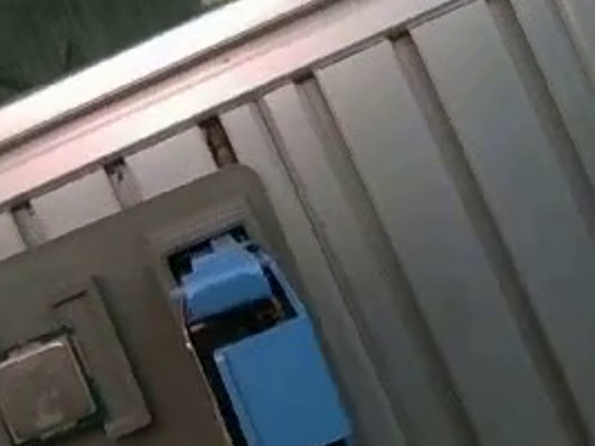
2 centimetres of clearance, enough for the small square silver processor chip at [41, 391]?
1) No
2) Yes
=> 1
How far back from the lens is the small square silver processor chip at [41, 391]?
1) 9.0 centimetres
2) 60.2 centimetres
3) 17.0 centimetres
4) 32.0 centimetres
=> 4
